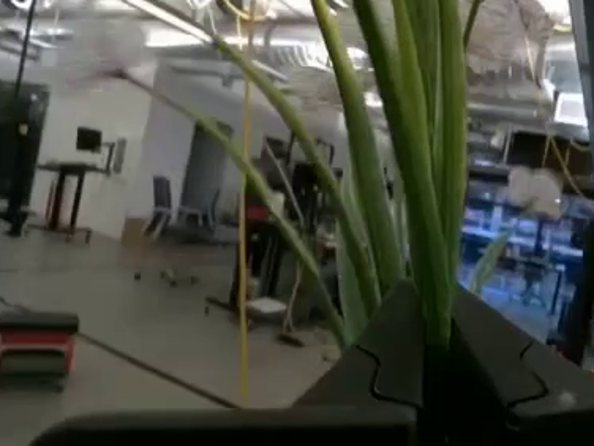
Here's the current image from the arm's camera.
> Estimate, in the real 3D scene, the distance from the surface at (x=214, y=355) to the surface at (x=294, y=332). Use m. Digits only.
1.0
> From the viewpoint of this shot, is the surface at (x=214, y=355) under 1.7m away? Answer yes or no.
No
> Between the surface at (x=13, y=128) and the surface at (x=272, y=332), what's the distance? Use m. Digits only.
2.7
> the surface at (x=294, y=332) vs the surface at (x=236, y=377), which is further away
surface at (x=294, y=332)
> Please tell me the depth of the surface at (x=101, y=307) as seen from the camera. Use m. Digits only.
4.3
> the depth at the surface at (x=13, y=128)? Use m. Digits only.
2.4
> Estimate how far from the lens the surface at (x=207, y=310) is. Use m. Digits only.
4.8
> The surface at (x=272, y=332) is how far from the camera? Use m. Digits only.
4.5
